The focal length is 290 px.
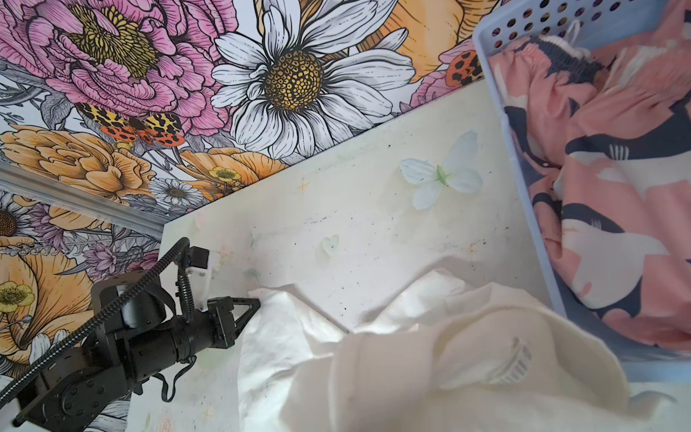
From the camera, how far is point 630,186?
231 millimetres

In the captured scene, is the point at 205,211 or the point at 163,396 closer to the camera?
the point at 163,396

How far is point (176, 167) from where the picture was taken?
0.62 m

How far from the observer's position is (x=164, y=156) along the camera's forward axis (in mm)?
580

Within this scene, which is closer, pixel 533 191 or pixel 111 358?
pixel 533 191

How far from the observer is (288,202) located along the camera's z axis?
0.55 meters

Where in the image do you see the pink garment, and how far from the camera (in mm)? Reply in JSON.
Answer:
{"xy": [648, 176], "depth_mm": 219}

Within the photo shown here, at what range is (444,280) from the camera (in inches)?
13.45

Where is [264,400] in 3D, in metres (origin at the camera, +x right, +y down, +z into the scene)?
(-0.125, 0.263, 0.418)

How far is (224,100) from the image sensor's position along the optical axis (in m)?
0.46

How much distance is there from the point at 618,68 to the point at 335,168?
1.147ft

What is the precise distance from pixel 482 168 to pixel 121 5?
0.45 m

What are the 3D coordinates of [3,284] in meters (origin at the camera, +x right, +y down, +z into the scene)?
(-0.697, 0.128, 0.556)

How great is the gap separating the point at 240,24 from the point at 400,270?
0.34m

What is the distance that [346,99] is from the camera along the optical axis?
1.535ft

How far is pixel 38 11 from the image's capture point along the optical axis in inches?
13.74

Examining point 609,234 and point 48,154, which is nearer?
point 609,234

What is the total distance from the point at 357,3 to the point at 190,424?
679mm
